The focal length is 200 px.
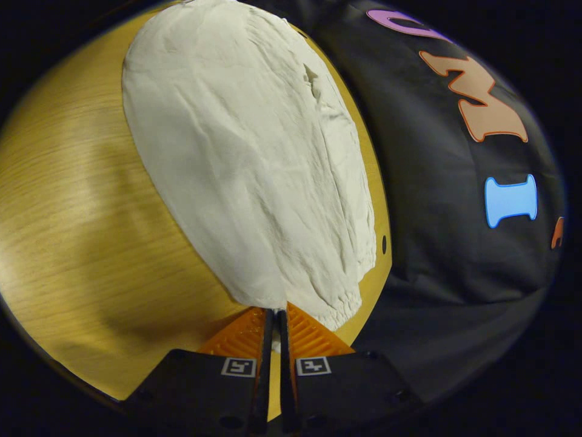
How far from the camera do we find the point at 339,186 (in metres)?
0.199

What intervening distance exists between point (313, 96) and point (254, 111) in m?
0.120

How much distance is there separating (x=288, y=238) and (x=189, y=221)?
0.072 meters

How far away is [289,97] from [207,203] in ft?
0.504

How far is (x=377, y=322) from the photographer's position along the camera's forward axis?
575 mm

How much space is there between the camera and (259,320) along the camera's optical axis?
10.6cm

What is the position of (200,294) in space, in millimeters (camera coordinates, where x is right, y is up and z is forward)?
(-51, -50, 95)

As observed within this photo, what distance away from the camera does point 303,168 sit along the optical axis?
6.66 inches

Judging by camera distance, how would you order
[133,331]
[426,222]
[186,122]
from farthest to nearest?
[426,222], [186,122], [133,331]

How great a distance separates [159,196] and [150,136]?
0.124ft

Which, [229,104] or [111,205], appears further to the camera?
[229,104]

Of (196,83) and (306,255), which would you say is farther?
(306,255)

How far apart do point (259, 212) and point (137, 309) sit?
101 millimetres

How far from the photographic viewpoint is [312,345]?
0.257 ft

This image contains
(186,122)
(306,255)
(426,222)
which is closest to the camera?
(186,122)

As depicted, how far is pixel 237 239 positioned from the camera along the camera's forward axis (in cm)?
11.2

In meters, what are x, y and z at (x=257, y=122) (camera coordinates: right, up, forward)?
(-0.024, 0.084, 0.131)

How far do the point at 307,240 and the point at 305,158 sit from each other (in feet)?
0.280

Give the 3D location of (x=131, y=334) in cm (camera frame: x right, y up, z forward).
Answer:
(-8.1, -6.9, 5.6)

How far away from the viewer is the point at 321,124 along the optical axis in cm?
19.9

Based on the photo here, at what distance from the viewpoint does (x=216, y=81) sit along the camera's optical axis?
98mm

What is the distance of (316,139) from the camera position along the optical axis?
18.4 cm

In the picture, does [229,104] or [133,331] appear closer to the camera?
[133,331]
